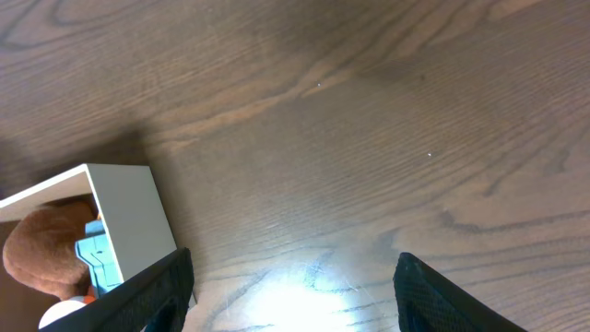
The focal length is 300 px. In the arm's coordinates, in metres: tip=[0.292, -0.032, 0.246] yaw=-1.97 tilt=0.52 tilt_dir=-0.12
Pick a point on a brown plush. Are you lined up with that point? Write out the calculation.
Brown plush: pixel (43, 266)
Where the gripper would land: (328, 210)
Offset right in the picture ~ -0.292 m
Offset up in the picture ~ -0.057 m
Picture right, in the arm's axes = (cos(yaw), sin(yaw)) = (cos(-1.97), sin(-1.97)) = (-0.389, -0.921)
Picture up, in the arm's axes = (-sin(yaw), cos(yaw)) = (0.921, -0.389)
Move = offset right * picture right + offset up * picture up = -0.292 * (-0.389, -0.921) + (-0.057) * (0.921, -0.389) = (0.061, 0.291) m
Target = tip + move = (0.292, -0.032) + (0.061, 0.291) = (0.353, 0.259) m
Distance to move = sqrt(0.061**2 + 0.291**2) = 0.297 m
Lined up (within 0.02 m)? 0.297 >= 0.02, so no
